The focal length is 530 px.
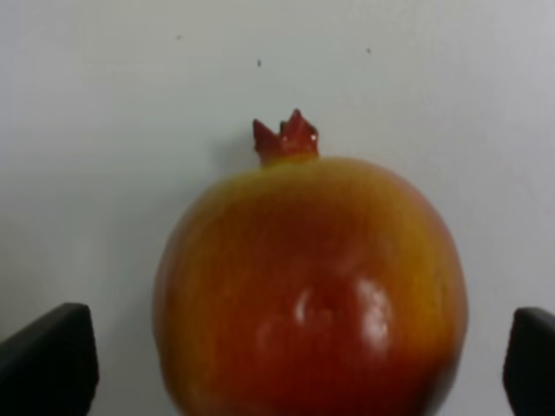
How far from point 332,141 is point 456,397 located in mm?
92

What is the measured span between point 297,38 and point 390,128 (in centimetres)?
3.8

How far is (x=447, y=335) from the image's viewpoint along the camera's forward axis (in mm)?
101

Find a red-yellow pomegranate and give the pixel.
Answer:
(312, 286)

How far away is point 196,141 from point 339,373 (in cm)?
8.8

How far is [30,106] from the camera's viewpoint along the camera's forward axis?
0.158 meters

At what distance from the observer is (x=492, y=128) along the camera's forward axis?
15.4 cm

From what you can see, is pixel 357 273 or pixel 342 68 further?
pixel 342 68

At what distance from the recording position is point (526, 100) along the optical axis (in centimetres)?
15.3

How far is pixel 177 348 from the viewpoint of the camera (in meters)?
0.103

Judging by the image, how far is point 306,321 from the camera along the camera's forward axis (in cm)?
9.2

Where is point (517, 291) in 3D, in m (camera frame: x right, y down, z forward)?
(0.074, 0.027, 0.163)

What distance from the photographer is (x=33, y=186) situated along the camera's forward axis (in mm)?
162

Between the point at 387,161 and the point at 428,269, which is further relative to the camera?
the point at 387,161

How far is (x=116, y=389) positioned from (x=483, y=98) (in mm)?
145

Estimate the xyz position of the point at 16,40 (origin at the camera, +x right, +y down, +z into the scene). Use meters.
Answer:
(-0.076, -0.048, 0.154)

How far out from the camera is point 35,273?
166 mm
